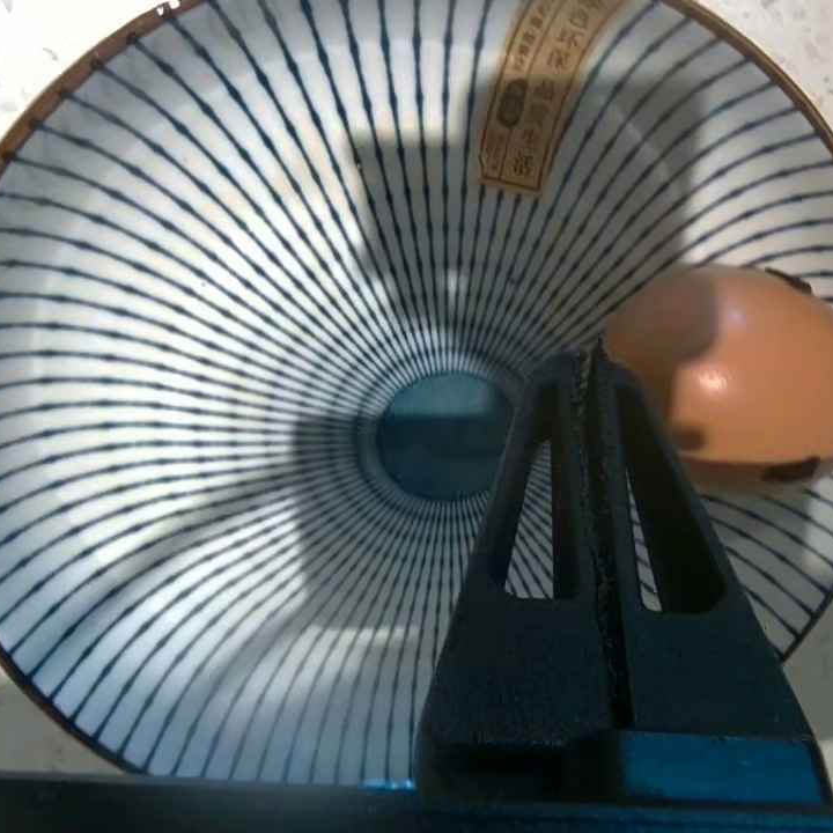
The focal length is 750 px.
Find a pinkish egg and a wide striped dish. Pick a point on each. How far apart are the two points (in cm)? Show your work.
Pinkish egg: at (749, 369), depth: about 13.6 cm
Wide striped dish: at (171, 346), depth: about 14.6 cm
Offset across the image: about 11.0 cm
Depth offset = 14.6 - 13.6 = 1.0 cm
Straight-line distance = sqrt(offset across the image^2 + depth offset^2) = sqrt(11.0^2 + 1.0^2) = 11.0 cm
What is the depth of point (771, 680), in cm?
7.8
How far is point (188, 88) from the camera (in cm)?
12.2
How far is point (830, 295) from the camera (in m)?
0.156
